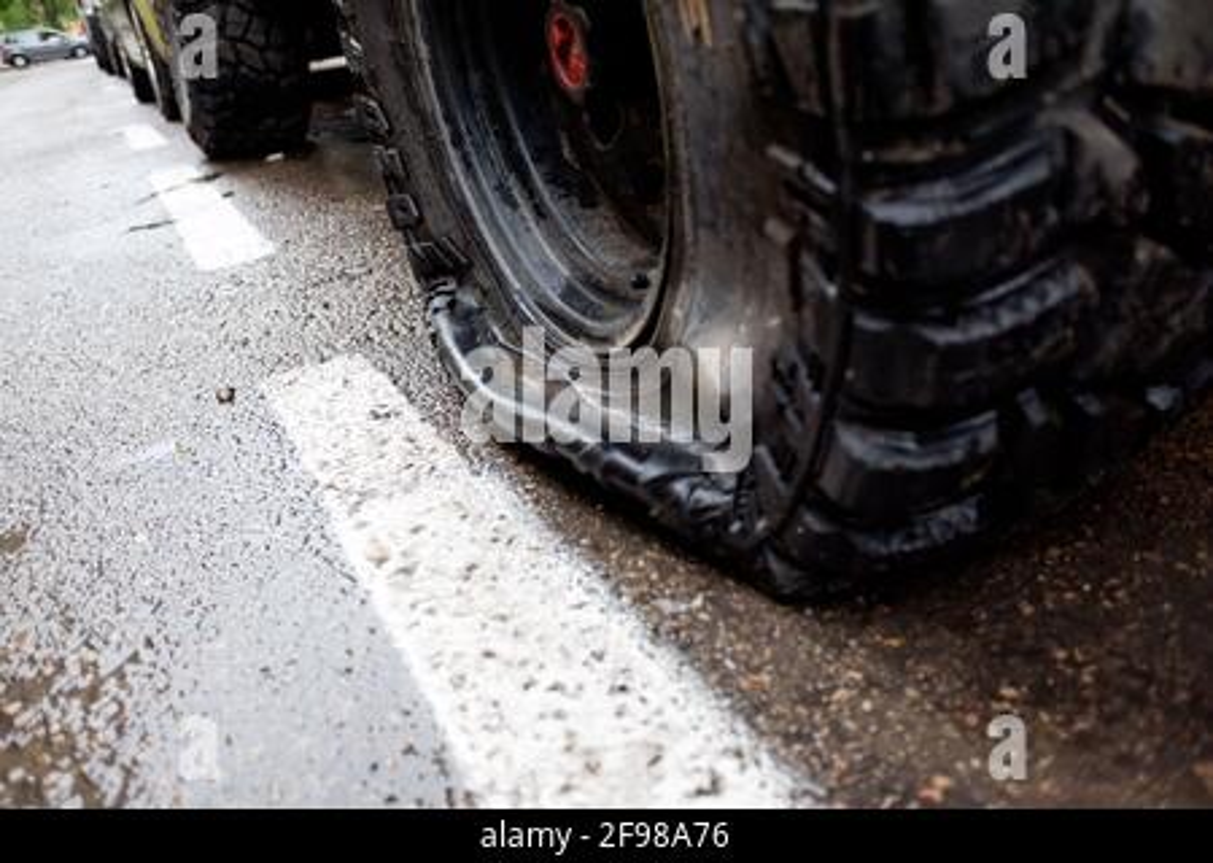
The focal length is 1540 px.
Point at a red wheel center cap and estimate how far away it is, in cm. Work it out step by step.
Location: (570, 52)
Edge pixels: (559, 9), (578, 95)
Span in pixels = sqrt((578 - 559)**2 + (95 - 9)**2) = 88 px
True span ~ 7.0 cm
Distance = focal length * true span / span in pixels = 1540 * 7.0 / 88 = 122.5 cm
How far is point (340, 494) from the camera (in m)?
1.289
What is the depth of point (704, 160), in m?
0.990
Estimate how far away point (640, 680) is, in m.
1.034
